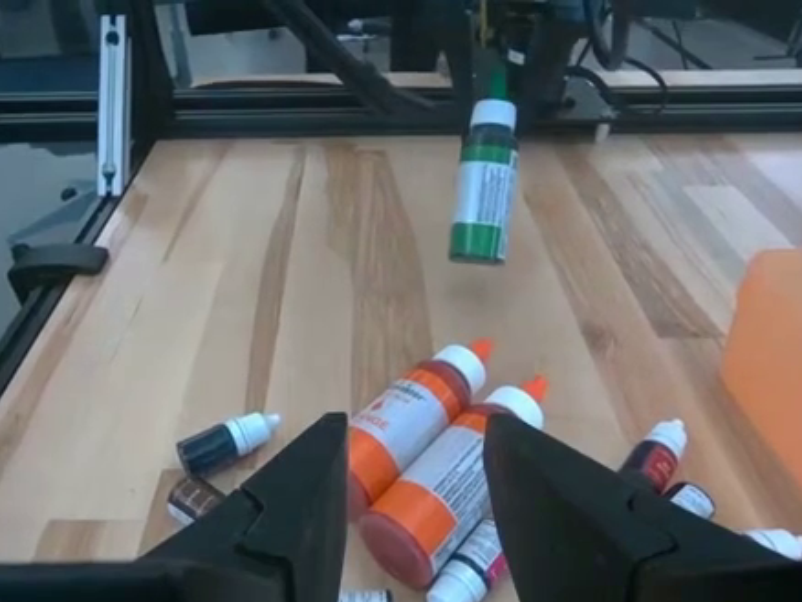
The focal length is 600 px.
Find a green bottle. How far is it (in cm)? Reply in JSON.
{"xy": [478, 238], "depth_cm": 33.0}
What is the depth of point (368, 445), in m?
0.245
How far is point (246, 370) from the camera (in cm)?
32.7
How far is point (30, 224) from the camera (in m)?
2.025
